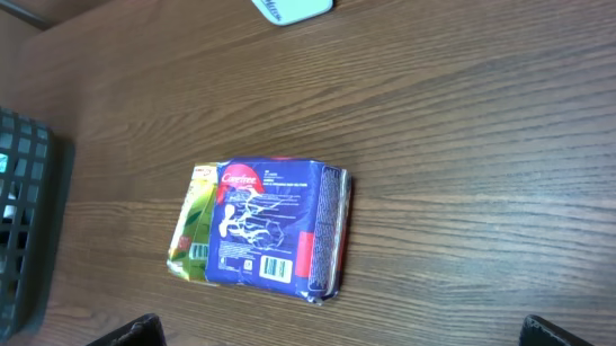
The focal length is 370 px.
In the wrist camera image, which vertical direction is the purple packet @ 283,196 from the pale green packet @ 188,253? Reply with down or up.
up
quick one: does the pale green packet @ 188,253 move right or left to get to the purple packet @ 283,196?
right
Is a gripper opening of 260 millimeters wide enough to fit around the purple packet @ 283,196? Write 1 for yes and 0 for no.
1
